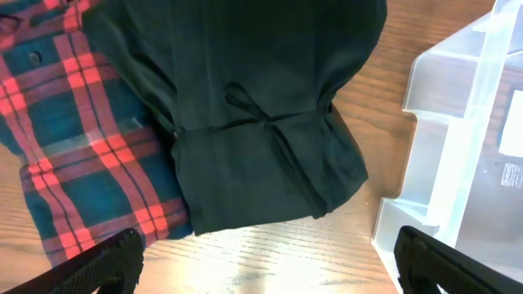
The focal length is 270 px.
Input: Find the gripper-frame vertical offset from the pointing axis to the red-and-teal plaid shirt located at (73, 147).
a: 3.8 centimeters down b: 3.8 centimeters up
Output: a
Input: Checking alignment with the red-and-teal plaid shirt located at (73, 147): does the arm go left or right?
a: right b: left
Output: b
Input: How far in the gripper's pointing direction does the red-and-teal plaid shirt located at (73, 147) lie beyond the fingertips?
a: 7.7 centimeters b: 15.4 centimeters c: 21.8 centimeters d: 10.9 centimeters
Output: b
